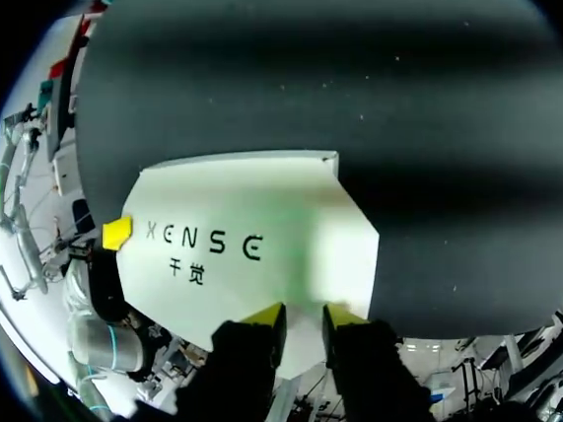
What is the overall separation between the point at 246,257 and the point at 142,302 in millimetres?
142

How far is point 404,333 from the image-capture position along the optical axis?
190 mm

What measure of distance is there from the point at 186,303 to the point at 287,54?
0.211 m

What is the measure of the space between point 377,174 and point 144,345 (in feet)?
8.294

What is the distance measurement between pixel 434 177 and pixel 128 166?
1.257 ft

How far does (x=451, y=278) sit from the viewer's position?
5.73 inches

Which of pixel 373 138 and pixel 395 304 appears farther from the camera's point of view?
pixel 395 304

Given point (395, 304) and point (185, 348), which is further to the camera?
point (185, 348)

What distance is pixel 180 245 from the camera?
0.481 feet

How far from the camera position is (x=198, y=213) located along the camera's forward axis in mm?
146

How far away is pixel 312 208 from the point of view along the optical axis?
121mm

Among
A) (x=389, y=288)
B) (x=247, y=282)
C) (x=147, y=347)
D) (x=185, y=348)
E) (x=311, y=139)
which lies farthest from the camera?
(x=185, y=348)

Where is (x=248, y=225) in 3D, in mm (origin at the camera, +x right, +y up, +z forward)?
(-21, -9, 131)

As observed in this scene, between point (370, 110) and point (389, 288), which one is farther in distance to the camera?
point (389, 288)

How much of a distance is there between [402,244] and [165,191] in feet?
0.709

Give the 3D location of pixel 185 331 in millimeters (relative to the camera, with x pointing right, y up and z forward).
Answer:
(-83, -99, 139)

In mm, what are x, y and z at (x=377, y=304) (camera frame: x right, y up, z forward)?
(101, -99, 187)

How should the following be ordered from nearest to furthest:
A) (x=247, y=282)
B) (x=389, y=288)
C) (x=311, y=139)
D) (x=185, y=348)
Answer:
1. (x=247, y=282)
2. (x=311, y=139)
3. (x=389, y=288)
4. (x=185, y=348)

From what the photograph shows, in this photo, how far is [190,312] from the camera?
0.138 metres

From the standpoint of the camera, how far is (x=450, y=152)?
0.113 meters

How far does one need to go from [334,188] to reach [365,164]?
1.79 inches

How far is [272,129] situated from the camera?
0.160 meters

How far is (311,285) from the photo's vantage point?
0.112 metres
